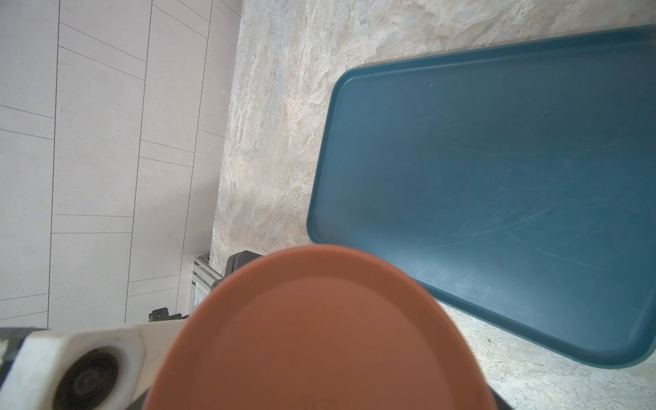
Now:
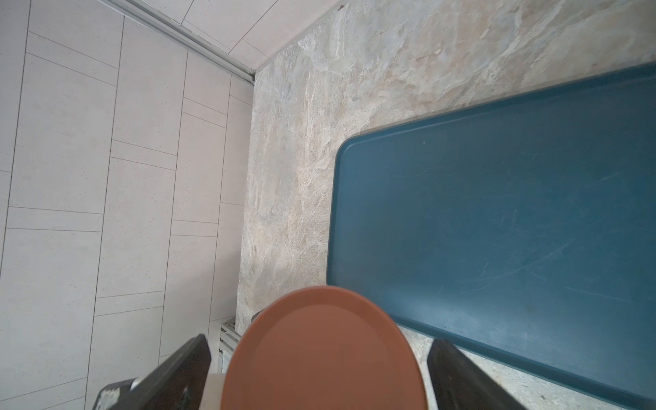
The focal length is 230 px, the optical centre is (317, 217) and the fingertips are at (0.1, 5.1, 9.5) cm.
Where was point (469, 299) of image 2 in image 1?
[444, 252]
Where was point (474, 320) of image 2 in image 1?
[444, 272]
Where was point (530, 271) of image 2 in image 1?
[507, 230]
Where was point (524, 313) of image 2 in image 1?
[492, 268]
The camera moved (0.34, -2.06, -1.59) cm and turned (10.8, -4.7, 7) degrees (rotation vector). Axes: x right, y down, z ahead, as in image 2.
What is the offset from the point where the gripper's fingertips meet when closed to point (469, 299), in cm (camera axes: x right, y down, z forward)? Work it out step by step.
In image 1: (444, 252)
Lens distortion: small, but non-square pixels can throw off triangulation
Depth ≈ 27.7 cm
Right of the camera ≈ 18.4 cm
Down from the camera ≈ 9.2 cm
From the fingertips = (right, down, depth) - fingertips = (18.4, 9.2, 27.7) - (0.1, 5.1, 9.5) = (18.3, 4.1, 18.2) cm
Between the fingers? no
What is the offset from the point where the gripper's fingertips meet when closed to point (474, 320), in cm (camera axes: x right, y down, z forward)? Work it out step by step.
In image 1: (444, 272)
Lens distortion: small, but non-square pixels can throw off triangulation
Depth ≈ 27.2 cm
Right of the camera ≈ 18.7 cm
Down from the camera ≈ 11.4 cm
From the fingertips = (right, down, depth) - fingertips = (18.7, 11.4, 27.2) - (0.1, 5.1, 9.5) = (18.6, 6.3, 17.7) cm
Between the fingers? no
